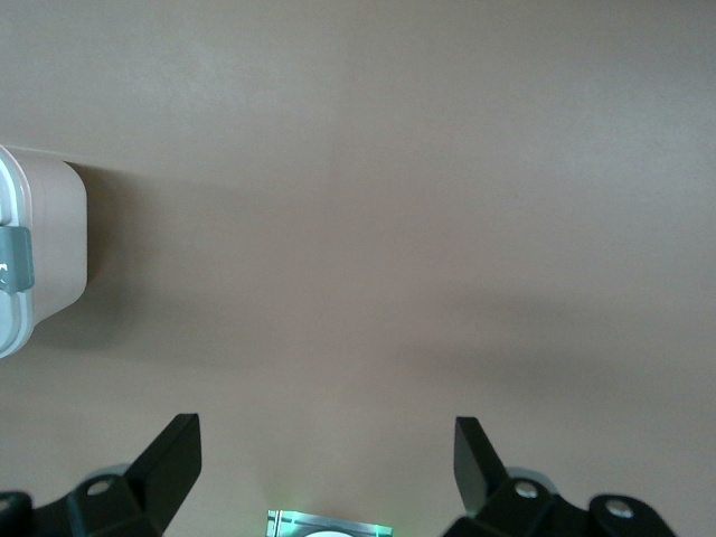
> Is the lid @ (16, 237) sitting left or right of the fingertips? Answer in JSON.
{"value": "left"}
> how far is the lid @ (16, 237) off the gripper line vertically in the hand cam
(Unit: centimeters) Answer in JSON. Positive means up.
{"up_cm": 6.2}
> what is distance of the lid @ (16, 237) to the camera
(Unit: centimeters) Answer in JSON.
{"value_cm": 41.6}
